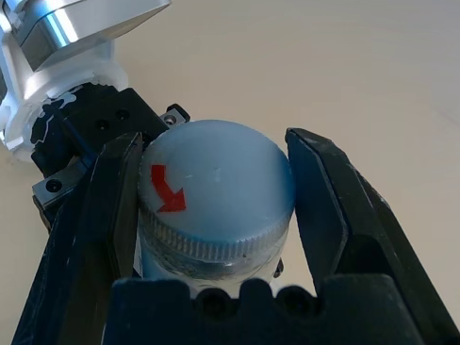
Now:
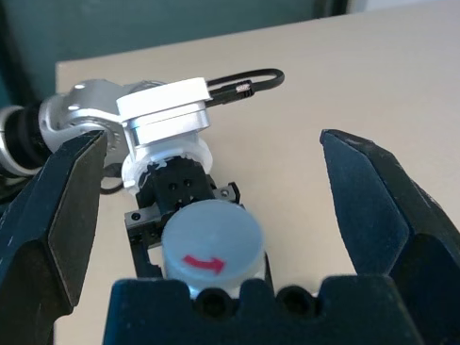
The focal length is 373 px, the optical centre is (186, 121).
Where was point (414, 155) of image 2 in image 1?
[311, 86]
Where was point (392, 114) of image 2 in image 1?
[287, 43]
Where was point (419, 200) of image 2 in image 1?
on the gripper
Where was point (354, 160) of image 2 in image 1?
on the gripper
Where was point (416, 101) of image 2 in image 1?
[306, 30]
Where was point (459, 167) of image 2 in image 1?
[352, 97]
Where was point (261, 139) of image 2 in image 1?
[152, 72]
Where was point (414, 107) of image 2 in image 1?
[306, 37]
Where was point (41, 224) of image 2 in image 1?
on the gripper
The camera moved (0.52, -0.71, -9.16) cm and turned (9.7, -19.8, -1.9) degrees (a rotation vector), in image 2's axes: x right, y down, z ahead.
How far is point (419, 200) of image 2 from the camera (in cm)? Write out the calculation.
Match in image 1: it moves with the camera, so can't triangulate
Depth ≈ 8.3 cm
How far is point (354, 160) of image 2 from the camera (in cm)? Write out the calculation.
Match in image 1: it moves with the camera, so can't triangulate
Depth ≈ 10.2 cm
